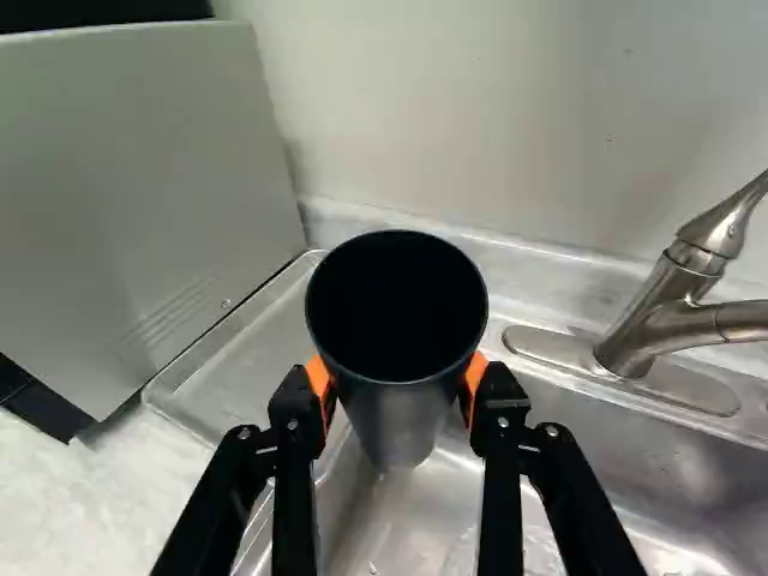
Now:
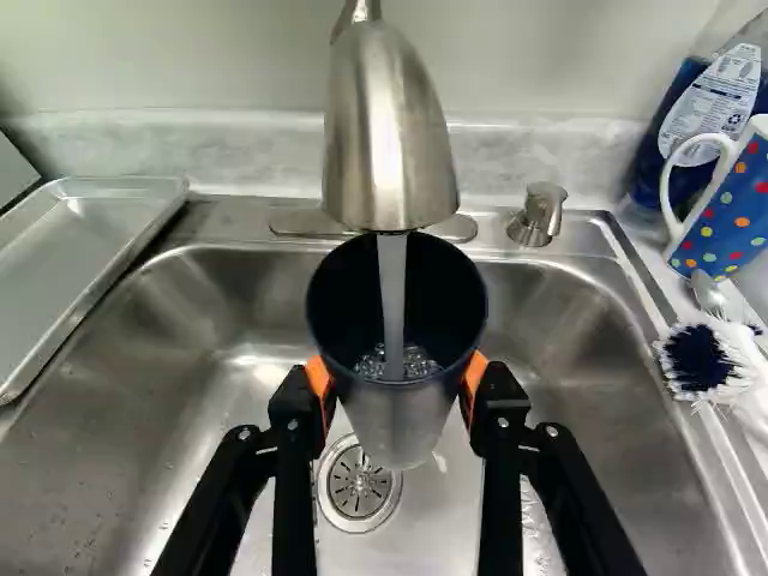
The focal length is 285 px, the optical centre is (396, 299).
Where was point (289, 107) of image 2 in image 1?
[544, 239]
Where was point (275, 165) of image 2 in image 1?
[510, 281]
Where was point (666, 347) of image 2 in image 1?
out of view
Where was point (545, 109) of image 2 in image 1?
out of view
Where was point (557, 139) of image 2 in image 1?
out of view
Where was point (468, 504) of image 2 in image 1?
out of view
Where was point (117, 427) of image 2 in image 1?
[347, 504]
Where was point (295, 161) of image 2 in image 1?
[532, 282]
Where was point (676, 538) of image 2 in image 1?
out of view
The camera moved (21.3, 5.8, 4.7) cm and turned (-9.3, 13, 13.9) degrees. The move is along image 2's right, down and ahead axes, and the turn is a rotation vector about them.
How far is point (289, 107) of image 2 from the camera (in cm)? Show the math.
Match in image 1: (544, 239)
Lens distortion: small
Corrected for the turn = (544, 239) rotated by (9.3, -13, -13.9) degrees = (452, 170)
Disparity in x = 452 - 289 = 163 px
Pixels from centre = 452 - 396 = 56 px
Depth = (focal length × move right - pixels from centre × move ahead) / disparity = (285 × 21.3 - 56 × 4.7) / 163 = (6070.5 - 263.2) / 163 = 5807.3 / 163 = 35.6 cm
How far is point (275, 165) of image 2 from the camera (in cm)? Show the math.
Match in image 1: (510, 281)
Lens distortion: small
Corrected for the turn = (510, 281) rotated by (9.3, -13, -13.9) degrees = (430, 218)
Disparity in x = 430 - 275 = 155 px
Pixels from centre = 430 - 396 = 34 px
Depth = (focal length × move right - pixels from centre × move ahead) / disparity = (285 × 21.3 - 34 × 4.7) / 155 = (6070.5 - 159.8) / 155 = 5910.7 / 155 = 38.1 cm
